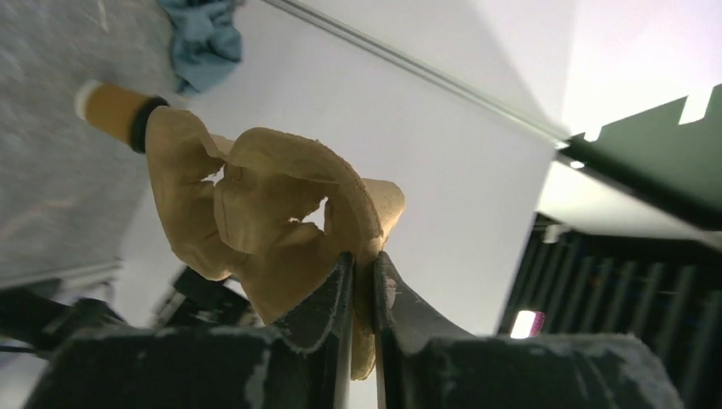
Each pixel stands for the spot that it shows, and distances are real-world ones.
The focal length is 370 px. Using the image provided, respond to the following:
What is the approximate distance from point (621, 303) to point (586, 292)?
0.266 m

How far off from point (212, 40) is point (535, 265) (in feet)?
7.861

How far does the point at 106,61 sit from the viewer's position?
1.733 feet

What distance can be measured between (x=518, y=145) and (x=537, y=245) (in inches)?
66.67

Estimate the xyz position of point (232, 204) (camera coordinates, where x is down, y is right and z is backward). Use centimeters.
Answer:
(0.0, -6.2, -16.9)

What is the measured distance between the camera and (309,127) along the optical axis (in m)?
0.923

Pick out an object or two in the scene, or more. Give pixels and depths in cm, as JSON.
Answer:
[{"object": "carrier", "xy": [272, 204], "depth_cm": 16.7}, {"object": "takeout coffee", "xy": [115, 110], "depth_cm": 50.1}]

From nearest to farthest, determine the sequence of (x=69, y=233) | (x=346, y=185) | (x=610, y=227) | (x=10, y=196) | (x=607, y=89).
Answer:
(x=346, y=185) < (x=10, y=196) < (x=69, y=233) < (x=607, y=89) < (x=610, y=227)

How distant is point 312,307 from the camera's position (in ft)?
0.281

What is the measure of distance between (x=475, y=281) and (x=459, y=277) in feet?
0.156

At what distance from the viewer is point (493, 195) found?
999 mm

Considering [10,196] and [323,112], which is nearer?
[10,196]

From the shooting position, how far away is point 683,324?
169.4 cm

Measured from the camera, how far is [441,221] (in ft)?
3.193

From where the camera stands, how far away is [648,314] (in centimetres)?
183.1

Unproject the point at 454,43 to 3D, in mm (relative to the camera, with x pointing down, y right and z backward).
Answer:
(-377, 203, -854)

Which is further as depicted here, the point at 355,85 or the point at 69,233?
the point at 355,85

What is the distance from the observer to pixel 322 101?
930mm
